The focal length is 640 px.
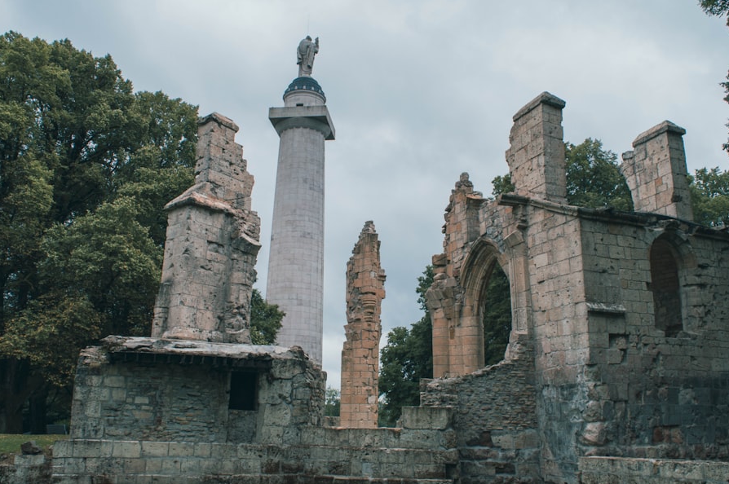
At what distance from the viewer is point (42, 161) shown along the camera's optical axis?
2240 cm

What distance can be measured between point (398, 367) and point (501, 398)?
17307 mm

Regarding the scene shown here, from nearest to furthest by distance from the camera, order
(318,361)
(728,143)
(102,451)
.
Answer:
(102,451), (728,143), (318,361)

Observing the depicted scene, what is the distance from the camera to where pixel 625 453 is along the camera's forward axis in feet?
38.1

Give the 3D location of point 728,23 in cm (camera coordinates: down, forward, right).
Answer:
(-534, 1558, 888)

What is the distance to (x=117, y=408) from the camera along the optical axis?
12.3 metres

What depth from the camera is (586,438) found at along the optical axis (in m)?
11.5

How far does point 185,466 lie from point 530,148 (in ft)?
33.2

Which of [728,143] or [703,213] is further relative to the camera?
[703,213]

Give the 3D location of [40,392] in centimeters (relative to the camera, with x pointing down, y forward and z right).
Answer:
(551, 2339, -1188)

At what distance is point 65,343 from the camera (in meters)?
19.5

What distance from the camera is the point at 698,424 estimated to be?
12.8 metres

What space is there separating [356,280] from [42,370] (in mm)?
10137

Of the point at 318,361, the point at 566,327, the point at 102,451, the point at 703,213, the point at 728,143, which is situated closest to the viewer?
the point at 102,451

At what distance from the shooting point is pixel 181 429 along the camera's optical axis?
42.6ft

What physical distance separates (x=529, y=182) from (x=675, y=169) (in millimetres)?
3873

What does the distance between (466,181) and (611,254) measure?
197 inches

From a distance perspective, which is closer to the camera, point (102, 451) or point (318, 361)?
point (102, 451)

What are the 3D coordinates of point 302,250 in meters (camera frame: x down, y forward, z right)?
(0.46, 34.22, -3.34)

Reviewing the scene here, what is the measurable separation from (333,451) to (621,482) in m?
4.78

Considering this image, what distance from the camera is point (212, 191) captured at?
16.6m

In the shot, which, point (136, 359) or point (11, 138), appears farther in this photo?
point (11, 138)

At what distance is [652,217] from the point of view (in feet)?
44.1
